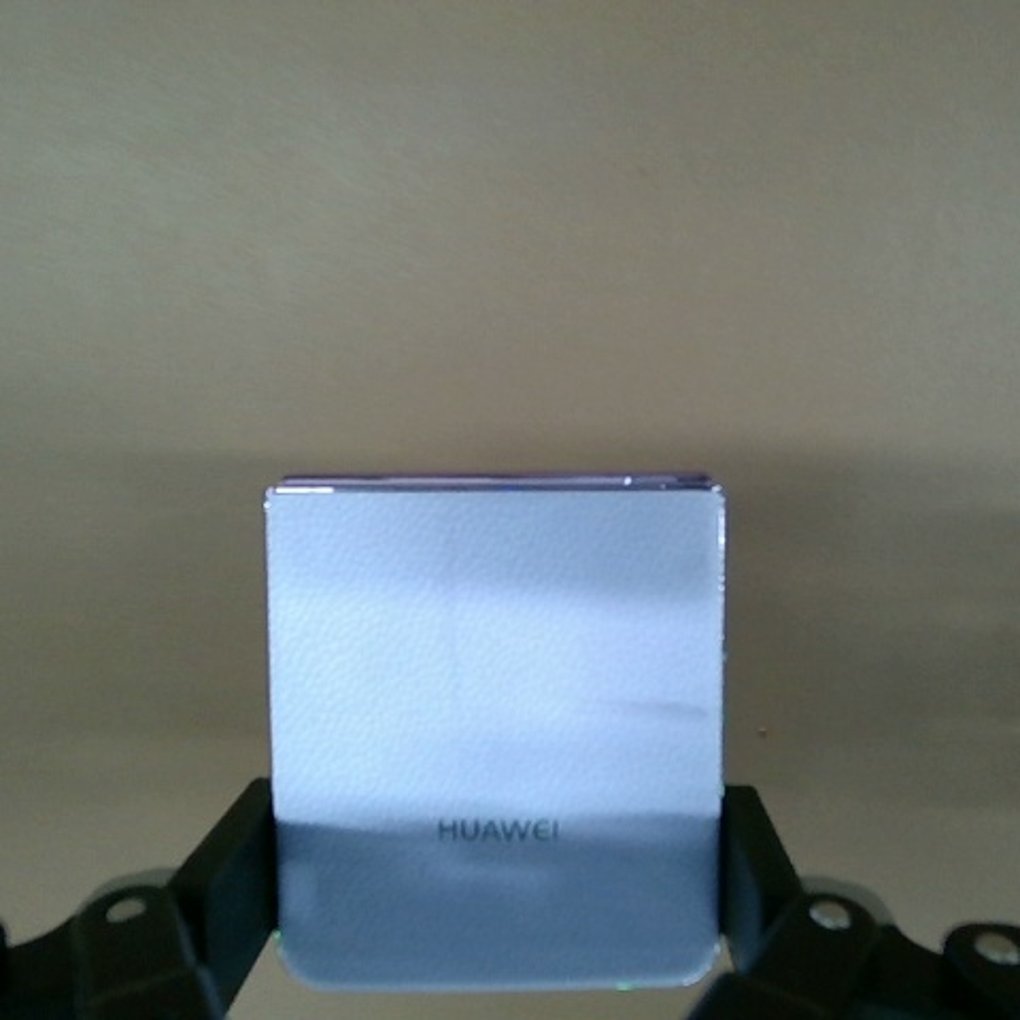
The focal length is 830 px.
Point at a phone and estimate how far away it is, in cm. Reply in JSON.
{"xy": [498, 653], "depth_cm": 13.1}
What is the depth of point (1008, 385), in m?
0.251
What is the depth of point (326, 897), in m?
0.132
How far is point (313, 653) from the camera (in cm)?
13.1
